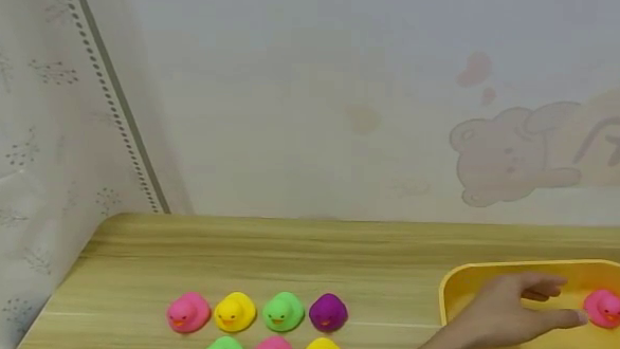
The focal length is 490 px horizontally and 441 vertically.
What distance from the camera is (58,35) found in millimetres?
574

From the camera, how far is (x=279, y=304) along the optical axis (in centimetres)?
57.5

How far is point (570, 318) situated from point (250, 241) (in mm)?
427

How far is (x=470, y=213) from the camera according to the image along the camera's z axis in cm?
66.0

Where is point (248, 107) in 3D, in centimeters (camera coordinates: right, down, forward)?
(-6.8, -8.3, 59.4)

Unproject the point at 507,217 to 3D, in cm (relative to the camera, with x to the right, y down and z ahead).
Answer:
(27.8, 6.7, 66.3)

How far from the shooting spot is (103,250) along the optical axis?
716mm

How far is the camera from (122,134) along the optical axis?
2.164ft

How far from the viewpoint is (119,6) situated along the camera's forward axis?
0.532 metres

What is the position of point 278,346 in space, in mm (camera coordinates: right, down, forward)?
(-34, 207, 534)

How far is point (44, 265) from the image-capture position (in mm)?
642

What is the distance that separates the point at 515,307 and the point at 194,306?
359mm

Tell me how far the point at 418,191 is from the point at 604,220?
0.918 ft

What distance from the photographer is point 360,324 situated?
23.10 inches

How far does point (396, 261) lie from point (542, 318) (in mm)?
244

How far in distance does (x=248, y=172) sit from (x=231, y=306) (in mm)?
191

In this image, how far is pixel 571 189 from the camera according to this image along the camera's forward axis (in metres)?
0.622

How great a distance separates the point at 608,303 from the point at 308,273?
1.227 ft
